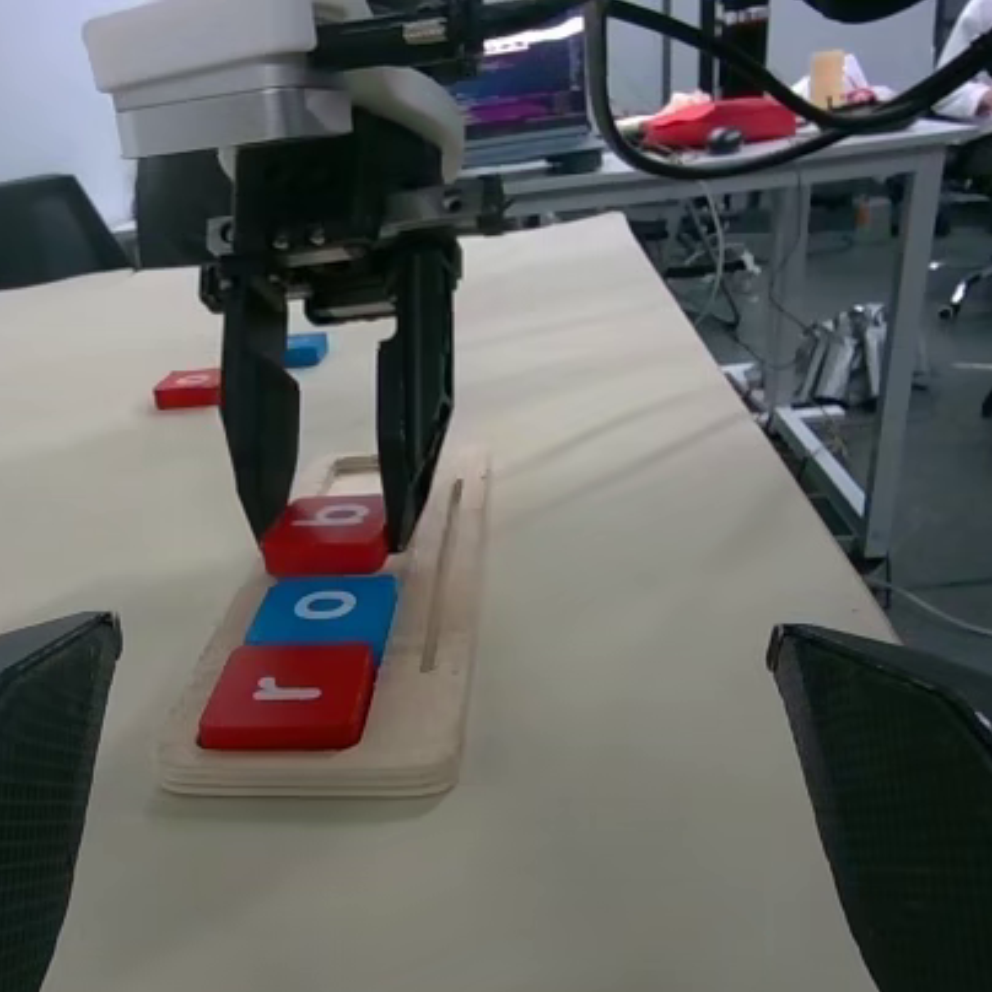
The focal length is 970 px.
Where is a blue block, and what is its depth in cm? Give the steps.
Position in the image: (337, 610)
Endpoints: (263, 603), (392, 618)
Size in pixels = √((392 - 263)² + (618 - 603)²) = 130 px
True size ≈ 3.0 cm
Depth = focal length × true size / size in pixels = 970 × 3.0 / 130 = 22.4 cm
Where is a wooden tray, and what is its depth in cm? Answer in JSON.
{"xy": [408, 752], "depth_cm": 17.5}
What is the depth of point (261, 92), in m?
0.18
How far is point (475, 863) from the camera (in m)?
0.16
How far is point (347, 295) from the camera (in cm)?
25.4
